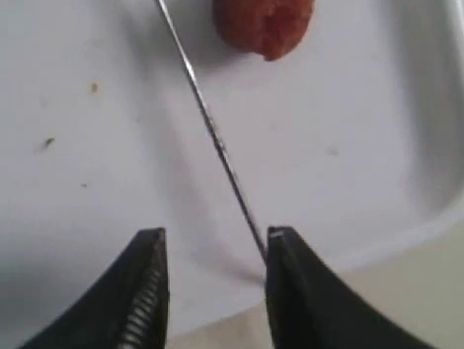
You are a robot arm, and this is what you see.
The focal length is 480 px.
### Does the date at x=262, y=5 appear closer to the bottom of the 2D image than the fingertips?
No

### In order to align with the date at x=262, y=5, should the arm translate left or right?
Right

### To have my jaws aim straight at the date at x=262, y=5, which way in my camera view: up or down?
Up

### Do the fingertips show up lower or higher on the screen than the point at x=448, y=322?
Higher

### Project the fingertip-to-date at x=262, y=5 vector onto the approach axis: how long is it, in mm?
25 mm

